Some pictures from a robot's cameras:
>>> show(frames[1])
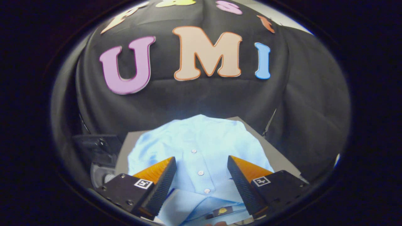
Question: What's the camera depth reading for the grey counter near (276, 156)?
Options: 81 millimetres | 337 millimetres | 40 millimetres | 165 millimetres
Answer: 165 millimetres

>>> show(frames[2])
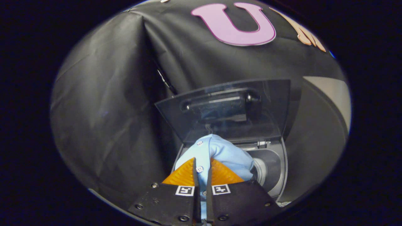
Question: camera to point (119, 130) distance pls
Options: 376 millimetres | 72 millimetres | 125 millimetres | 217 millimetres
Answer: 217 millimetres

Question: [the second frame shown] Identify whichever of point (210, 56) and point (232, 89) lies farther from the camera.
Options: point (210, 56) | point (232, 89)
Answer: point (210, 56)

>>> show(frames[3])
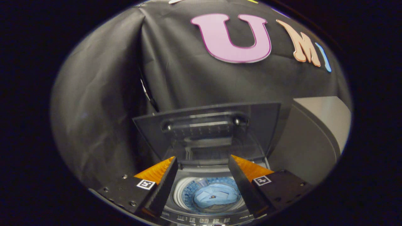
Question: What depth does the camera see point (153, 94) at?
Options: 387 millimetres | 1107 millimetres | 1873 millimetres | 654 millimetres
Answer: 387 millimetres

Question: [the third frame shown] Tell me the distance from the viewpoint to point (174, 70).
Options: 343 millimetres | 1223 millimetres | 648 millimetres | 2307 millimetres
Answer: 343 millimetres

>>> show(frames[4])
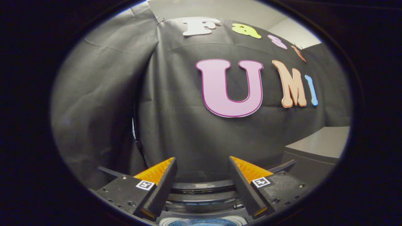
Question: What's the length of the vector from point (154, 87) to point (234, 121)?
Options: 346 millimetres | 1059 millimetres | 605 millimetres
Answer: 346 millimetres

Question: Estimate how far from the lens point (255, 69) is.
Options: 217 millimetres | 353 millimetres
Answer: 353 millimetres

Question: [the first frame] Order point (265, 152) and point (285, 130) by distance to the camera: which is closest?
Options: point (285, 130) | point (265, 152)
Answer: point (265, 152)

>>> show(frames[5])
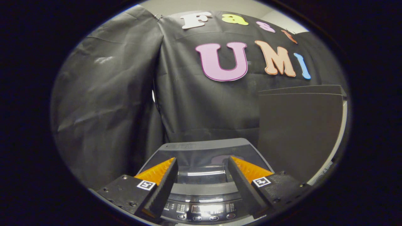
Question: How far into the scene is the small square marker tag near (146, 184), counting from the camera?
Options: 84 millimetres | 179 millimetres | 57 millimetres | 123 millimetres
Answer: 57 millimetres

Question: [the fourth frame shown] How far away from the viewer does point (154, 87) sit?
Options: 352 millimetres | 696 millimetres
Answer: 352 millimetres

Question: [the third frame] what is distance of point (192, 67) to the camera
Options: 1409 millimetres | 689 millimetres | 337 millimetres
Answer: 337 millimetres

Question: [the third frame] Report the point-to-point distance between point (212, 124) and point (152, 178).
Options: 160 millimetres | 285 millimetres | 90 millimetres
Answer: 160 millimetres

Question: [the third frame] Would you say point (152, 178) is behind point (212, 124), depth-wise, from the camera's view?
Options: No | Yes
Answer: No

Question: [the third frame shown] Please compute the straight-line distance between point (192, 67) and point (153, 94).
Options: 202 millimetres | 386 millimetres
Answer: 202 millimetres

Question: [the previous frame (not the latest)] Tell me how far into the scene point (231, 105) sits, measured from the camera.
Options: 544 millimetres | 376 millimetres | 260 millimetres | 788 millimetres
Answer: 376 millimetres

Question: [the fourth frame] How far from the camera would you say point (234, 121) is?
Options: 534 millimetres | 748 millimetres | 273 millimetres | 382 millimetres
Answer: 382 millimetres

